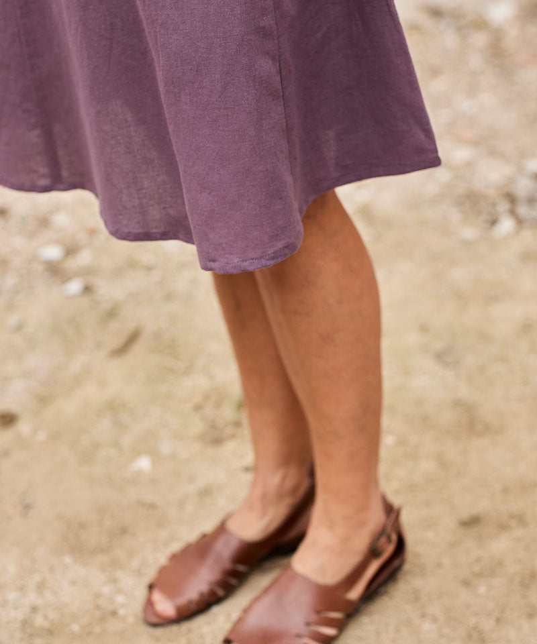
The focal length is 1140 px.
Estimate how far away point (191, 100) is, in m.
0.784
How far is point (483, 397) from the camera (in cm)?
132.4
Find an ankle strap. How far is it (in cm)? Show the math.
Pixel: (373, 547)
Edges: (342, 592), (400, 508)
Size in the image = sqrt((400 - 342)**2 + (592 - 508)**2) = 102 px
Actual size ~ 9.4 cm
Distance from the camera = focal length * actual size / size in the image = 1140 * 9.4 / 102 = 105.1 cm
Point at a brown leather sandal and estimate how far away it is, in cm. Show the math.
Pixel: (222, 563)
Edges: (143, 611), (312, 504)
Size in the image = sqrt((312 - 143)**2 + (611 - 504)**2) = 200 px
Actual size ~ 19.1 cm
Distance from the camera = focal length * actual size / size in the image = 1140 * 19.1 / 200 = 108.9 cm
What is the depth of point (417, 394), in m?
1.350
